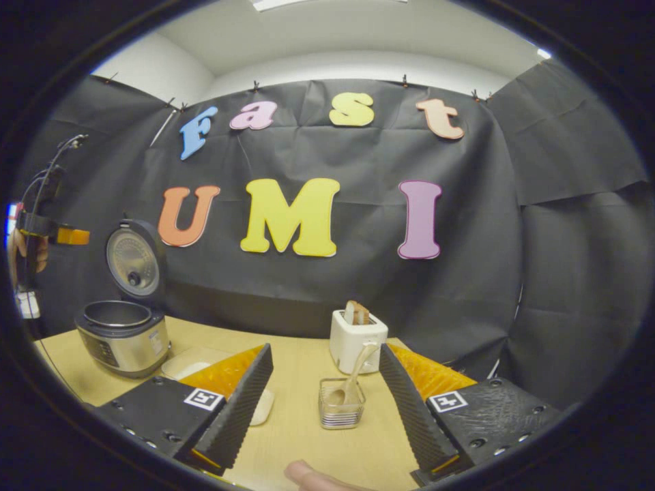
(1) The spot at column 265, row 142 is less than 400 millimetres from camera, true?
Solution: No
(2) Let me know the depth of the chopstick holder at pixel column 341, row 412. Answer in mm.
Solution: 271
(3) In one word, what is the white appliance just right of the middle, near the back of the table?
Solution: Toaster
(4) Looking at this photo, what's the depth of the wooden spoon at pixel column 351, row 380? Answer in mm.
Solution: 335
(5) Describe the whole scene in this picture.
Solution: A two-jawed black and orange gripper reaches over a light wooden table holding a rice cooker with its lid open, a white toaster with bread in it, and a small basket with a wooden utensil. Behind the table hangs a black cloth with large colourful letters spelling "Fast UMI". A hand is partly visible at the left edge, and a fingertip shows at the bottom.
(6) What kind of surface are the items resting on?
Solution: They are resting on a light wooden tabletop.
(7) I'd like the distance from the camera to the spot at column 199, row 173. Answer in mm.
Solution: 845
